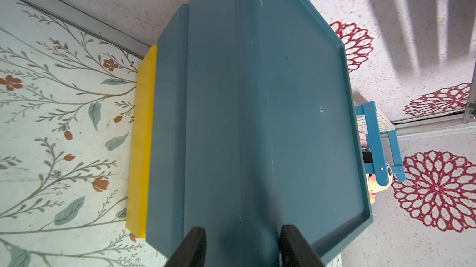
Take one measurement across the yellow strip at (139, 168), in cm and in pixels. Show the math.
True span ≈ 19.4 cm
Endpoints: (135, 236), (146, 55)
Apparent span = sqrt((146 - 135)^2 + (236 - 55)^2) = 181 px
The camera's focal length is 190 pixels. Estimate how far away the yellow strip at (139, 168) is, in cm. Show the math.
Distance from the camera = focal length * true span / apparent span = 190 * 19.4 / 181 = 20.4 cm
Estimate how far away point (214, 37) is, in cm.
12.9
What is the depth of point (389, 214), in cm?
62.0
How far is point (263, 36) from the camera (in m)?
0.121
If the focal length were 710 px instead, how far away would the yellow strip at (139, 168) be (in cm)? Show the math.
Distance from the camera = focal length * true span / apparent span = 710 * 19.4 / 181 = 76.1 cm
